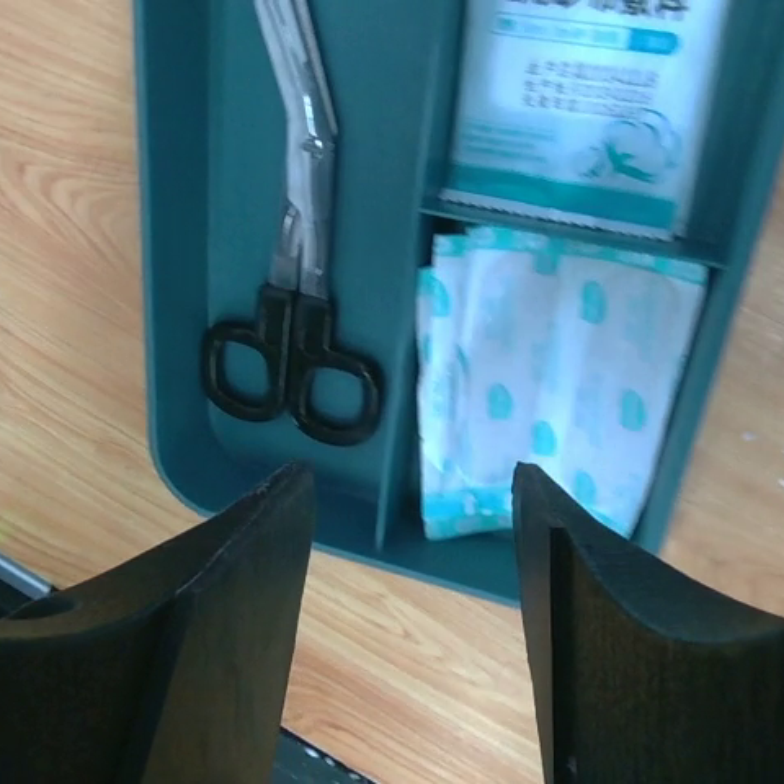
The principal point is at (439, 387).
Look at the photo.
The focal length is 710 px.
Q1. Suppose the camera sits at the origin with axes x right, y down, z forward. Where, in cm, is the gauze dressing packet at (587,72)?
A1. (3.4, -7.4, 16.3)

